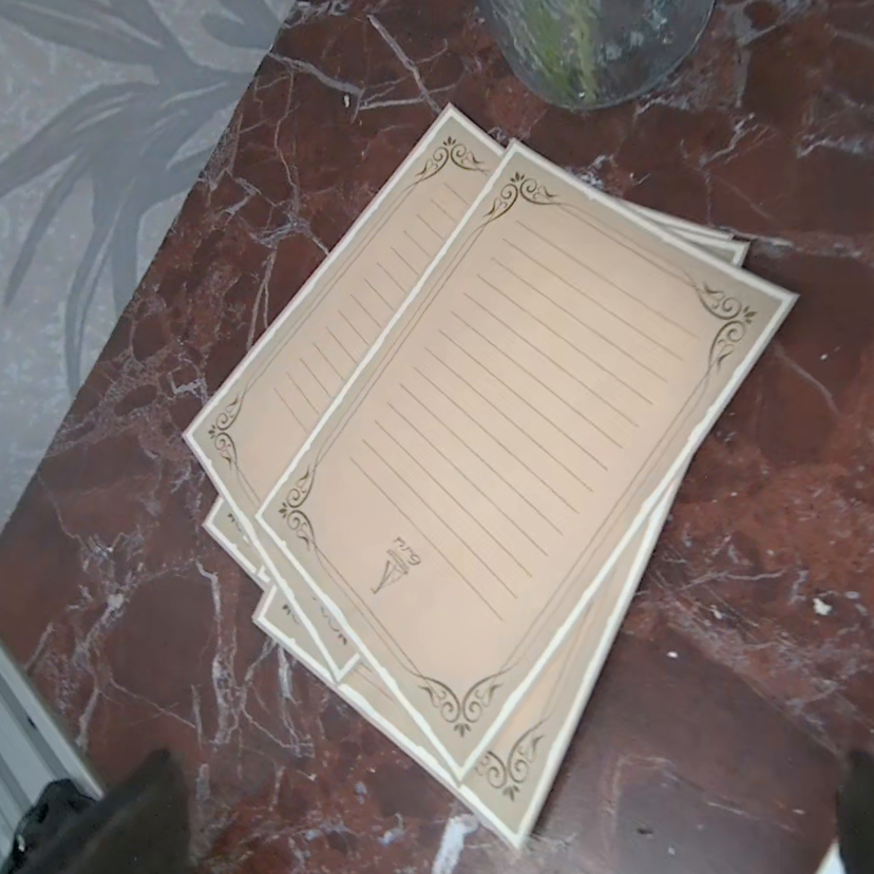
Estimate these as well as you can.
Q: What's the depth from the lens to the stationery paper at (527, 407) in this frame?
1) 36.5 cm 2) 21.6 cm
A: 1
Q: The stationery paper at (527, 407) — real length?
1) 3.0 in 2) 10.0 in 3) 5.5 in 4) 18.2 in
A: 2
